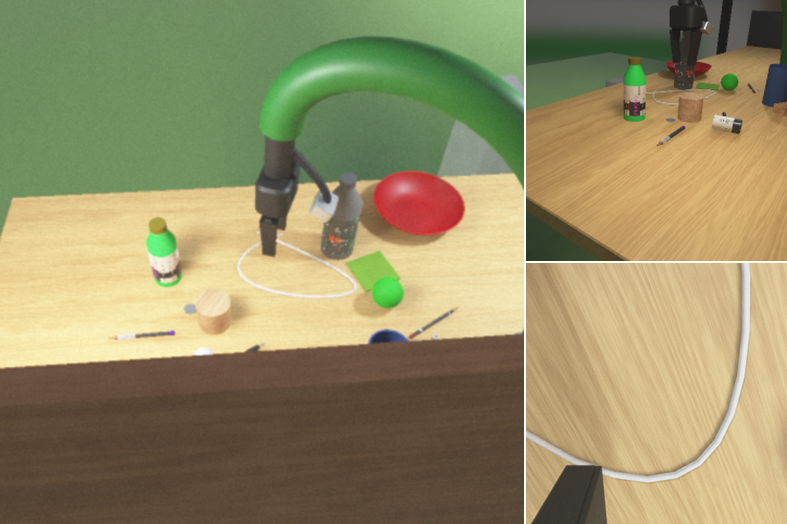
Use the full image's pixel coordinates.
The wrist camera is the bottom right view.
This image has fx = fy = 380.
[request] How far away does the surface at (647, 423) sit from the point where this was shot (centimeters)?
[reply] 21.6 cm
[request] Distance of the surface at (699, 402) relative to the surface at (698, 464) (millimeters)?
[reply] 38 mm
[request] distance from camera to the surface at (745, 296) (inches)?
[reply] 7.2 in
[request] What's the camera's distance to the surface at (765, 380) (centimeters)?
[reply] 20.5 cm
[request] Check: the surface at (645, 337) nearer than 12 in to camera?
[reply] Yes
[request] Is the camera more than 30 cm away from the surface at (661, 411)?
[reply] No
